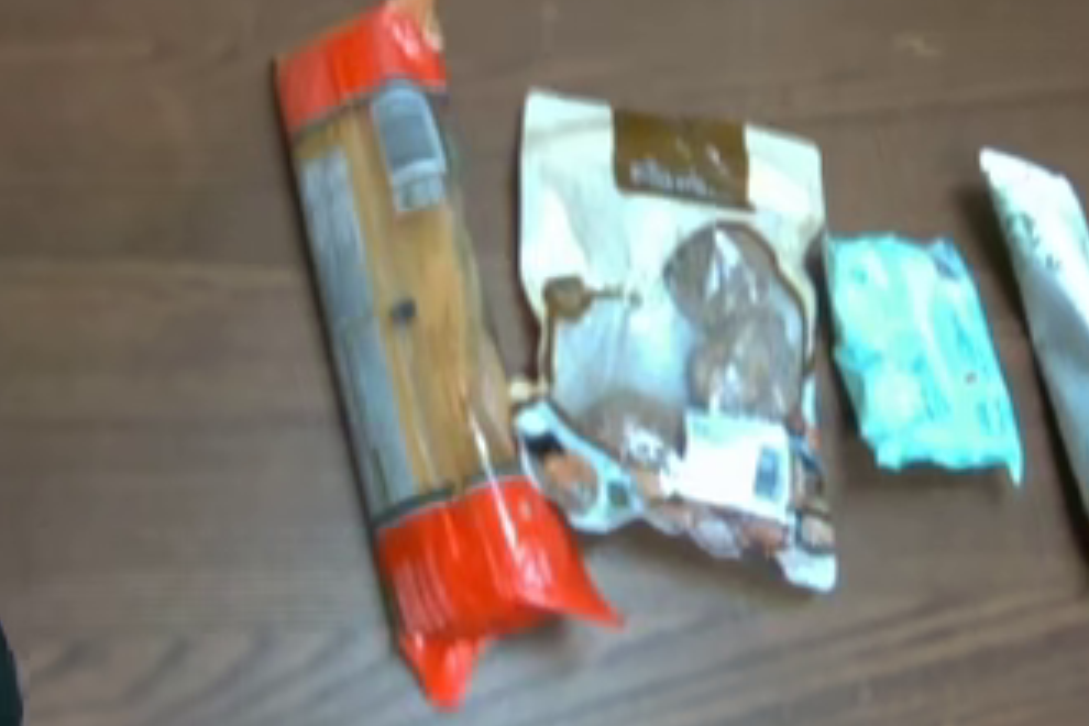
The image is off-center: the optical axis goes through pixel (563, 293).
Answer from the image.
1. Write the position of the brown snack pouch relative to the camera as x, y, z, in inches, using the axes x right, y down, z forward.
(2.1, 0.8, 18.8)
